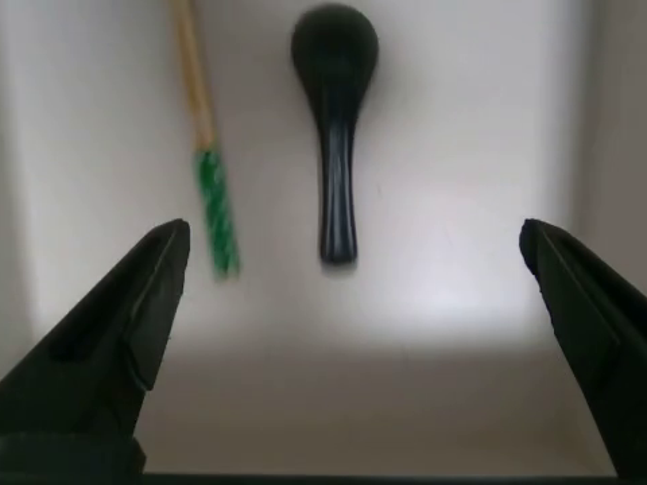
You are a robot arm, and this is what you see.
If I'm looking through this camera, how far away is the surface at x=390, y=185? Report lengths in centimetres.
25.0 cm.

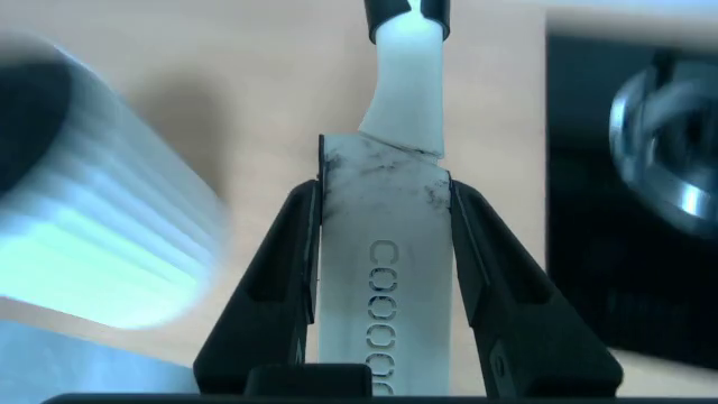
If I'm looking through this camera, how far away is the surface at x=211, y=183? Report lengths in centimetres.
40.7 cm.

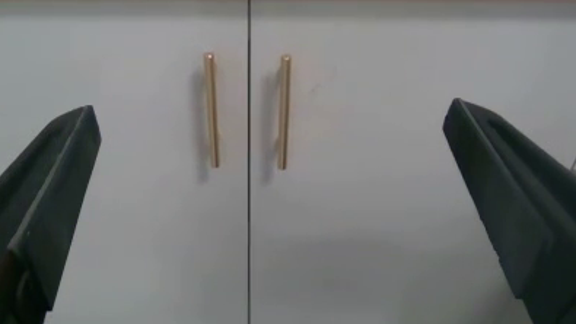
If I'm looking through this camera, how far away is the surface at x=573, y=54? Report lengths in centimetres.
52.6 cm.

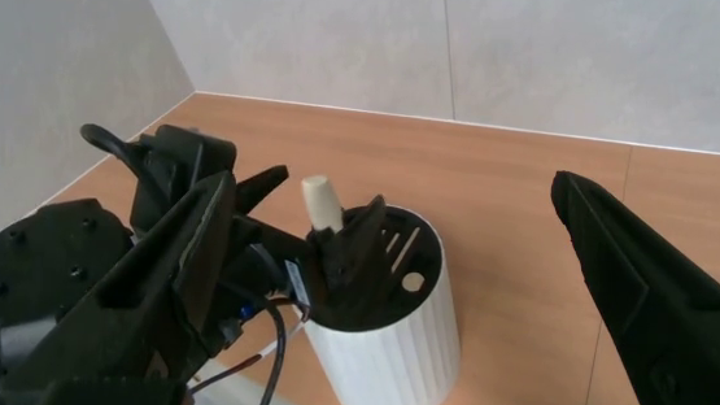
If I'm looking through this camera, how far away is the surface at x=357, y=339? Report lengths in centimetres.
33.9 cm.

